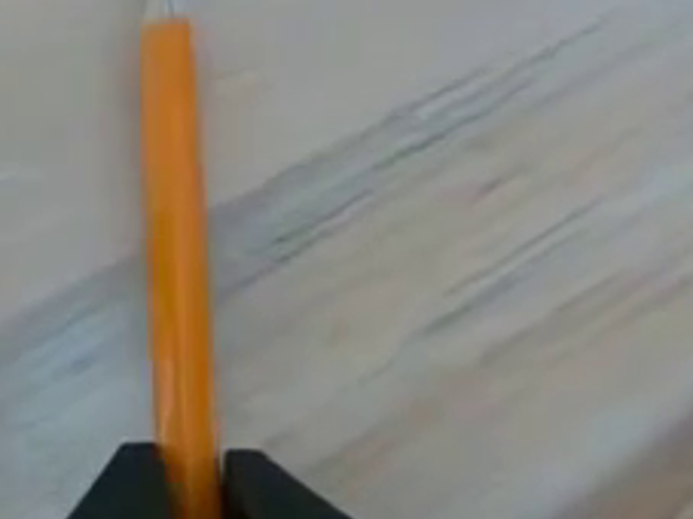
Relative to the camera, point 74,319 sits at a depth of 103 mm.
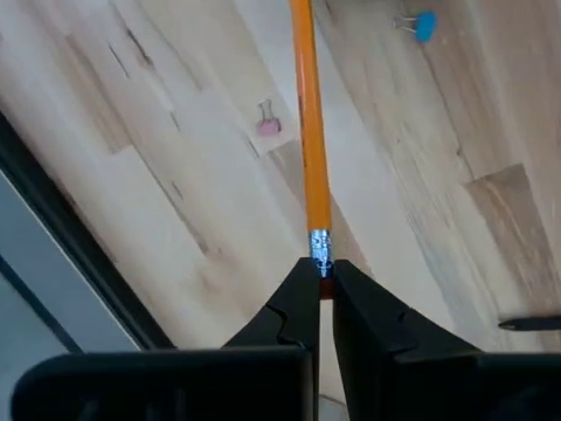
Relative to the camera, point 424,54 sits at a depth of 244 mm.
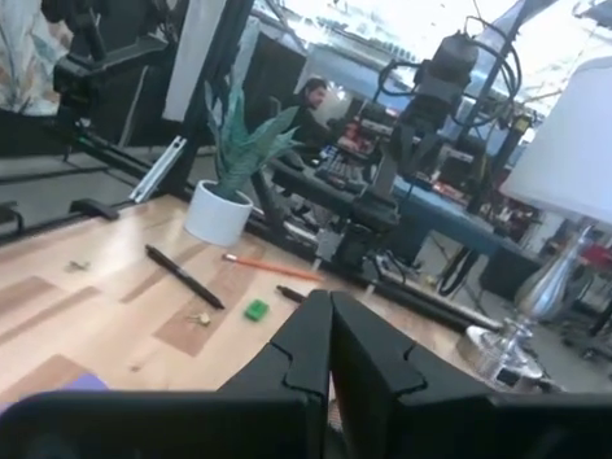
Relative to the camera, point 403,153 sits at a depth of 612 mm.
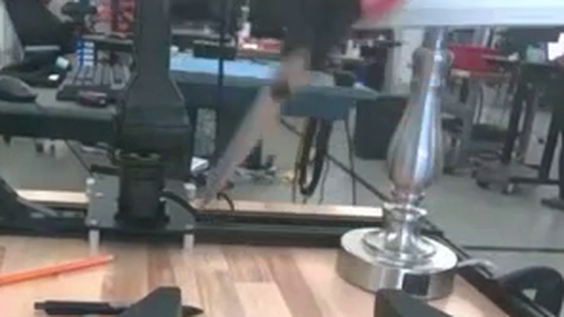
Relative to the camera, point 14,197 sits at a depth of 670 mm.
